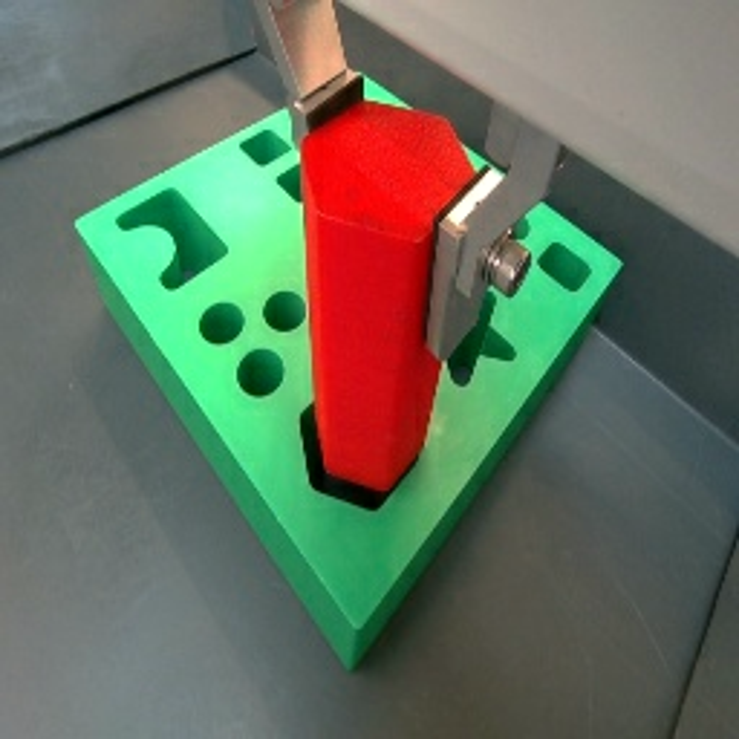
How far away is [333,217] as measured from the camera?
115 millimetres

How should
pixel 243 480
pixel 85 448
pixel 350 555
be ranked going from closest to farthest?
pixel 350 555, pixel 243 480, pixel 85 448

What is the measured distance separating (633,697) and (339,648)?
0.136 m

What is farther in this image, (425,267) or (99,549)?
(99,549)

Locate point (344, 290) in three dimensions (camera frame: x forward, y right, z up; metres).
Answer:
(0.129, -0.005, 0.017)

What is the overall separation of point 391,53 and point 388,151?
0.926 feet

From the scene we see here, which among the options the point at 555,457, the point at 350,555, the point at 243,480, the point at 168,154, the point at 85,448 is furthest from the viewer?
the point at 168,154

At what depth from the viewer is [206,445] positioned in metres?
0.227

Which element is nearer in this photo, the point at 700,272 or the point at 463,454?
the point at 463,454

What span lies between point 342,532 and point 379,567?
1.8cm

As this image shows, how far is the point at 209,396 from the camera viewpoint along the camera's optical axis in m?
0.205

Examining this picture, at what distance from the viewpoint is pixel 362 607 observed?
6.51 inches

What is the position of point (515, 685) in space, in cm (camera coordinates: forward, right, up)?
(20.3, 7.0, -10.8)

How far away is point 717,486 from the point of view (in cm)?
26.3

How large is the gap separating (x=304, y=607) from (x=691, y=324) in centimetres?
26.2

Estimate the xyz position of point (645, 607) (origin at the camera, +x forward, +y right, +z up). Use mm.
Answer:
(224, 143, -90)

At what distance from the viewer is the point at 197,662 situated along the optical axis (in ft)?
0.647

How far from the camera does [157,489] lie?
9.25 inches

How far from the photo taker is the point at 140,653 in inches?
7.75

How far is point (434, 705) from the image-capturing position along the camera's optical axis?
0.196 metres

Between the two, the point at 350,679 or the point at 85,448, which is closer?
the point at 350,679

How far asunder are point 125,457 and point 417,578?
0.530ft

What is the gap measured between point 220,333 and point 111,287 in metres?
0.065
